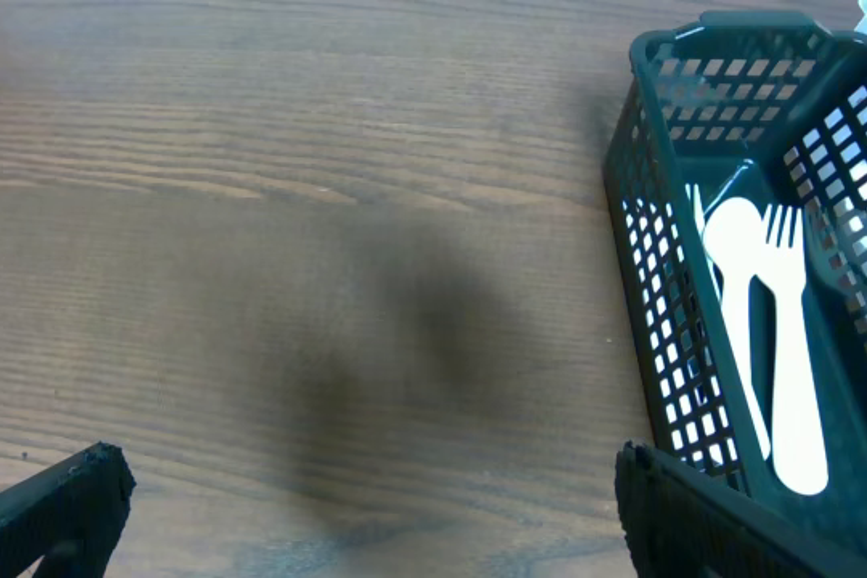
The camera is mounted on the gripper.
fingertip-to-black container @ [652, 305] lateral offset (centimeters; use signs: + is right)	14
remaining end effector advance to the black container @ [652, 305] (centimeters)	16
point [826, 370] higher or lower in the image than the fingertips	higher
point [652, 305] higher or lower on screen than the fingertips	higher
